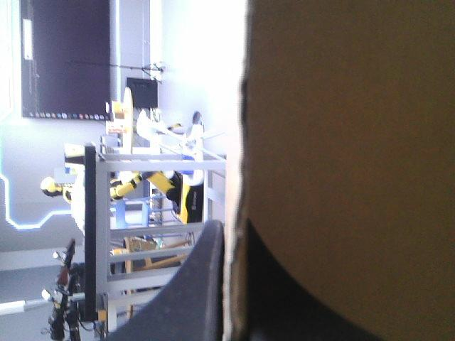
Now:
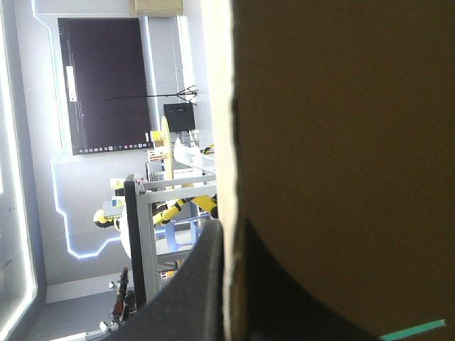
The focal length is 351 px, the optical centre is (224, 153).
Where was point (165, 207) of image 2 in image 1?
[119, 183]
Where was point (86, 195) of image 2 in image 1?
[32, 161]
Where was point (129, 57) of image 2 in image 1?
[94, 22]
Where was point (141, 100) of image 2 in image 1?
[103, 69]
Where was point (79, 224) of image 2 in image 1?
[22, 193]
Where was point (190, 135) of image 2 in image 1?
[151, 113]
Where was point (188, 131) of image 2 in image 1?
[150, 109]
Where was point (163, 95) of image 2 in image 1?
[127, 67]
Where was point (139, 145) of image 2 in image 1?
[96, 116]
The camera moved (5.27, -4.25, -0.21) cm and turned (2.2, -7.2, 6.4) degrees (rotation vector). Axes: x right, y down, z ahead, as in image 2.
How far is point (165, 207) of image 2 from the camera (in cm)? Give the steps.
In image 1: (119, 183)
Lens distortion: small
Corrected for the turn = (119, 183) rotated by (-2.2, 7.2, -6.4) degrees = (170, 204)
Parallax in x = 170 - 165 = 5 px, too small to triangulate
Depth by eye ≈ 367.4 cm
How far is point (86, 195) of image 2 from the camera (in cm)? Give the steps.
In image 1: (32, 161)
Lens distortion: small
Corrected for the turn = (32, 161) rotated by (-2.2, 7.2, -6.4) degrees = (88, 191)
Parallax in y = 191 - 195 = -4 px, too small to triangulate
Depth by eye ≈ 592.7 cm
